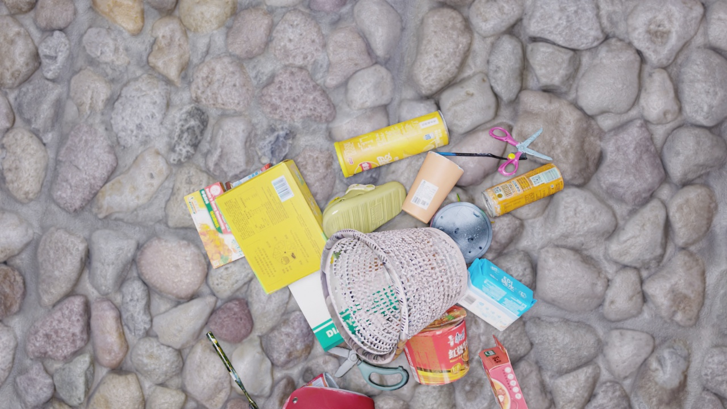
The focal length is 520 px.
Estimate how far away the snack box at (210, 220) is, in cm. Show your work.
Opposite edges: (203, 188), (232, 261)
Real size across the view ≈ 15.6 cm
Size in pixels = √((232 − 203)² + (261 − 188)²) = 79 px
Distance from the camera = focal length × real size / size in pixels = 520 × 15.6 / 79 = 102.7 cm
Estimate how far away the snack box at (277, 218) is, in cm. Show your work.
Opposite edges: (251, 178), (305, 277)
Real size across the view ≈ 21.3 cm
Size in pixels = √((305 − 251)² + (277 − 178)²) = 113 px
Distance from the camera = focal length × real size / size in pixels = 520 × 21.3 / 113 = 98.0 cm
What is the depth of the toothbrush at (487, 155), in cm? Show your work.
Opposite edges: (441, 155), (526, 157)
Real size across the view ≈ 16.8 cm
Size in pixels = √((526 − 441)² + (157 − 155)²) = 85 px
Distance from the camera = focal length × real size / size in pixels = 520 × 16.8 / 85 = 102.8 cm
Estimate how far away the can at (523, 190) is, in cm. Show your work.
Opposite edges: (485, 206), (561, 174)
Real size across the view ≈ 15.8 cm
Size in pixels = √((561 − 485)² + (206 − 174)²) = 82 px
Distance from the camera = focal length × real size / size in pixels = 520 × 15.8 / 82 = 100.2 cm
